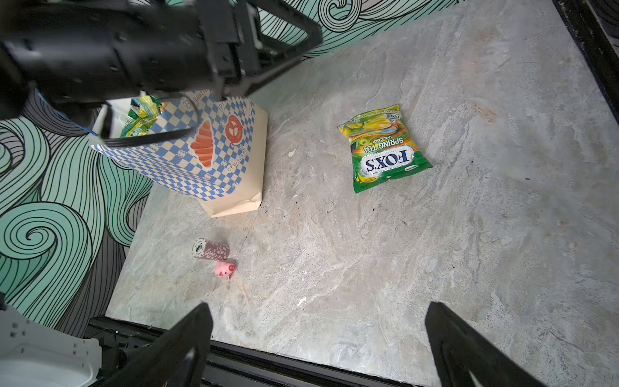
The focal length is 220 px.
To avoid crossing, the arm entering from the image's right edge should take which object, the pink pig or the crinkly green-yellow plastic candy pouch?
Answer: the crinkly green-yellow plastic candy pouch
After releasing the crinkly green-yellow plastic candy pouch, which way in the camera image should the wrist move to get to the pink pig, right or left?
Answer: left
